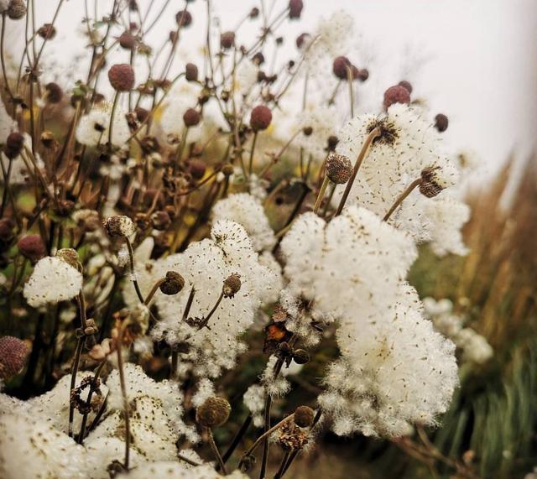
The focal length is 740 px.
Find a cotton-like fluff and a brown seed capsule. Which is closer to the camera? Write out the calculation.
Cotton-like fluff: at (207, 292), depth ≈ 22.3 cm
Brown seed capsule: at (213, 412), depth ≈ 19.1 cm
Depths: 19.1 < 22.3
Answer: brown seed capsule
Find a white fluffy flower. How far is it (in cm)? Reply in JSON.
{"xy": [247, 218], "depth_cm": 27.9}
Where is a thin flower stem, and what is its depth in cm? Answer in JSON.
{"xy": [357, 167], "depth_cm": 20.8}
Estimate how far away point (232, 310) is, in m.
0.221
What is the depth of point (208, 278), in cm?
21.9
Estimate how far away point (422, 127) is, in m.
0.215
